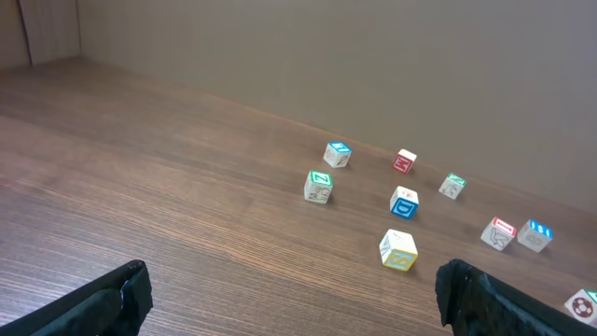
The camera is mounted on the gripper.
<question>In a straight line, how far is the green-faced cube near <318, 185> from the fingertips?</question>
<answer>0.299 meters</answer>
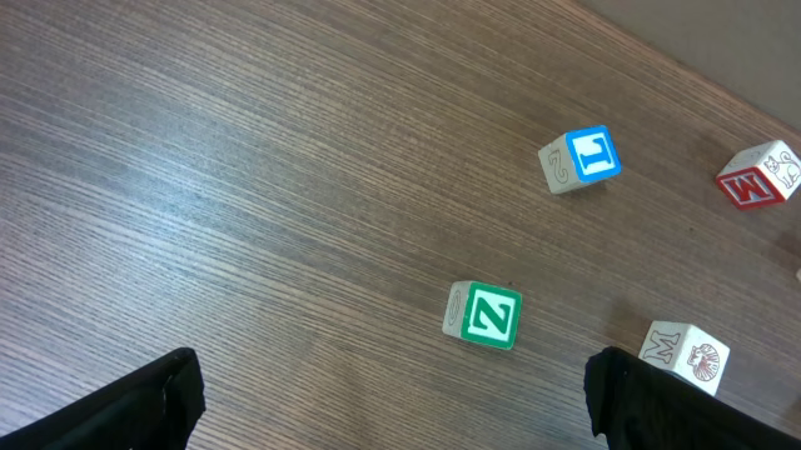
<question>In a straight line, how far is the red-marked cube near <757, 179> from the fingertips?</question>
<answer>0.299 meters</answer>
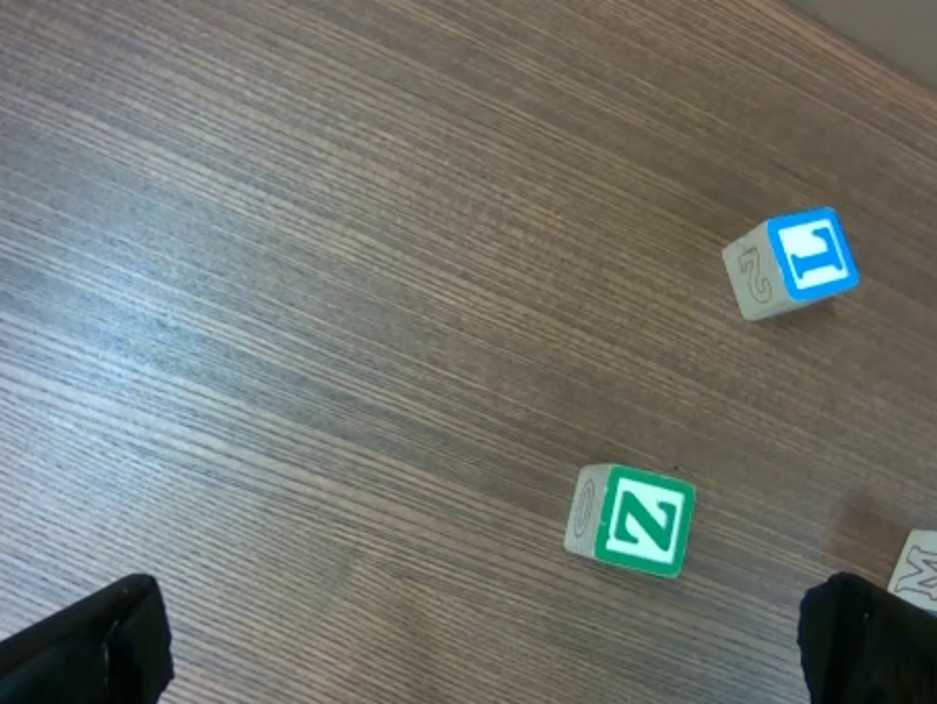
<question>In a straight line, how far is the green-faced cube from the fingertips?</question>
<answer>0.121 meters</answer>
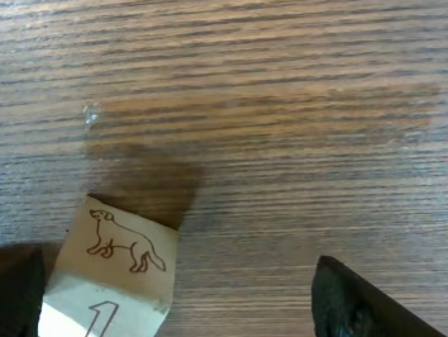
<question>In a straight line, how far is the cube near <110, 284> from the fingertips?</question>
<answer>0.019 meters</answer>
